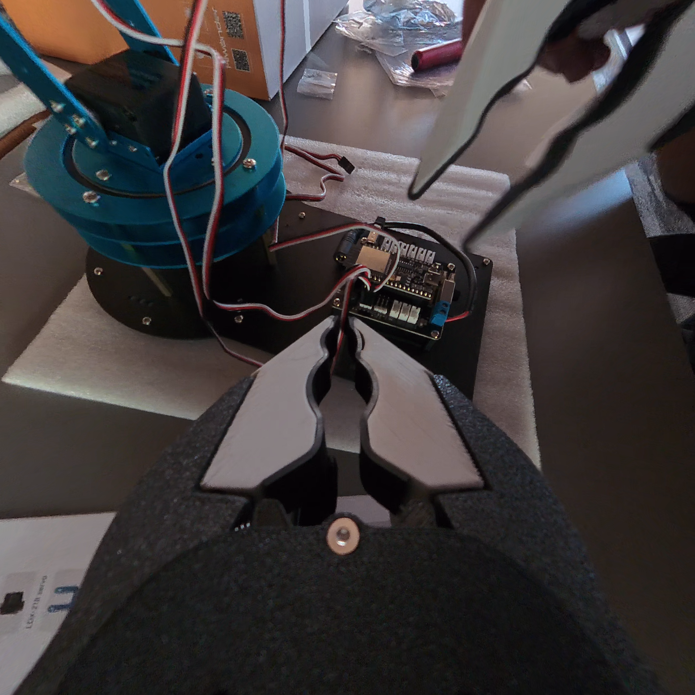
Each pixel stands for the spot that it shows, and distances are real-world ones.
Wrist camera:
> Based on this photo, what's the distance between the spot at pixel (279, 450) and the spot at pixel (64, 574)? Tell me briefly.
Estimated: 15.5 centimeters.
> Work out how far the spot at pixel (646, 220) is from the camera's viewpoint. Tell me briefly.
136.5 centimeters, roughly.
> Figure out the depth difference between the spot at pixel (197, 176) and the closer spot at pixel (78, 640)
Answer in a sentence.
I'd say 9.8 centimeters.
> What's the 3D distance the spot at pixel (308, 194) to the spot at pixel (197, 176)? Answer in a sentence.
I get 12.8 centimeters.
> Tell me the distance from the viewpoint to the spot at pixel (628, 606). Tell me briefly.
Depth: 14.5 centimeters.
